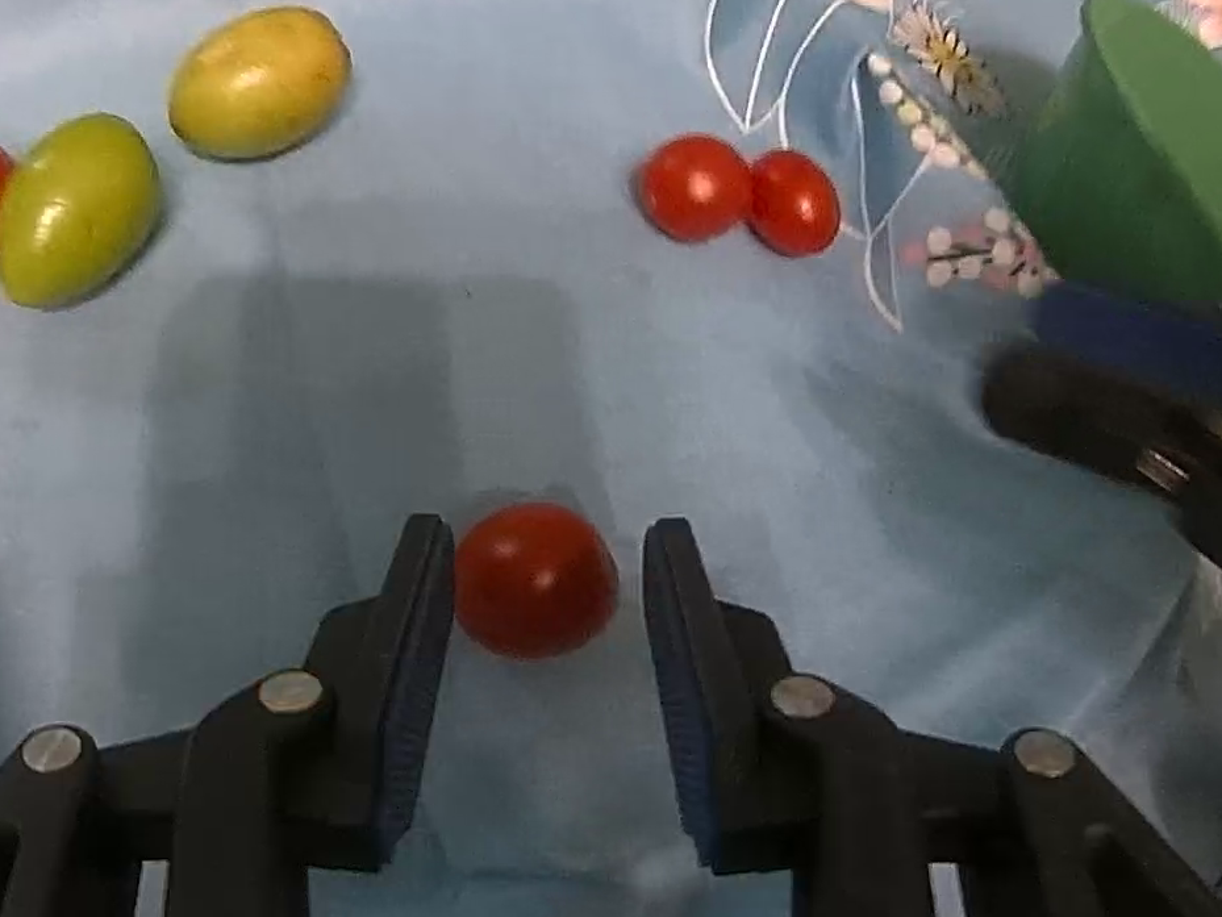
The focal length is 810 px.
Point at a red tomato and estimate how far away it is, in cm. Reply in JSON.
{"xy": [534, 569], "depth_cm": 13.0}
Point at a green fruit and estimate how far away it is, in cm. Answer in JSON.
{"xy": [74, 217], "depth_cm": 13.9}
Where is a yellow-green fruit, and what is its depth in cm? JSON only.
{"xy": [265, 82], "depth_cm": 16.8}
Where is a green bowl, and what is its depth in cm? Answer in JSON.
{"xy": [1155, 182], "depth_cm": 17.4}
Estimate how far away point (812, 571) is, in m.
0.167
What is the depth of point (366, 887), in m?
0.112
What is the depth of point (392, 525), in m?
0.151
